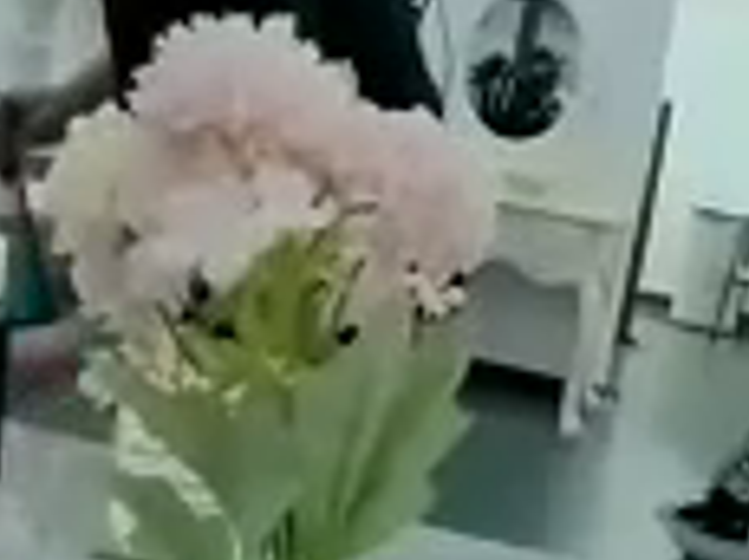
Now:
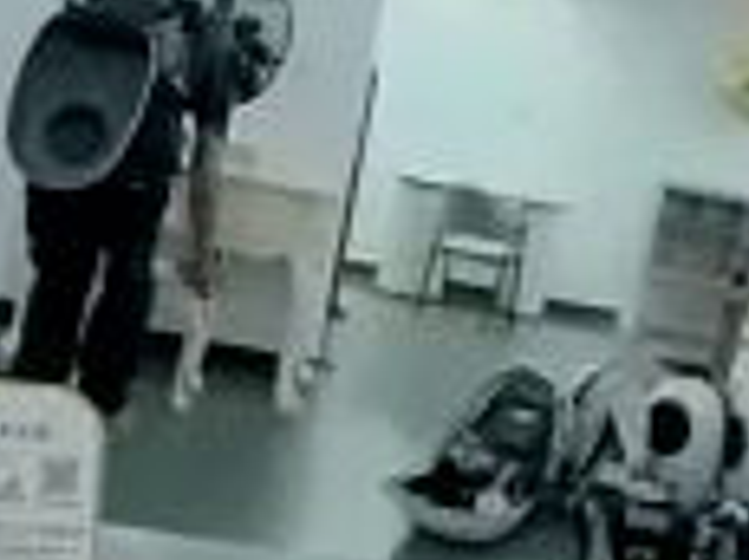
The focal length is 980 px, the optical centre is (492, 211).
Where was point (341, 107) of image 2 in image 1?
[633, 138]
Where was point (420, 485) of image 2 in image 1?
[693, 513]
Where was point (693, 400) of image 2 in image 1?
out of view
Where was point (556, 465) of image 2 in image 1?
out of view
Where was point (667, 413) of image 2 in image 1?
out of view
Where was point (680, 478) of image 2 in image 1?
out of view
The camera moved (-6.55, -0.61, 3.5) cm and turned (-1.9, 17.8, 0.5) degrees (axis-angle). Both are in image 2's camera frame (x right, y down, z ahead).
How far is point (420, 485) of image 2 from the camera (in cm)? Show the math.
In image 1: (693, 513)
Lens distortion: too large to triangulate
Depth: about 251.8 cm
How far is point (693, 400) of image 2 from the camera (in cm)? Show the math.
In image 1: out of view, so can't triangulate
Depth: about 301.5 cm
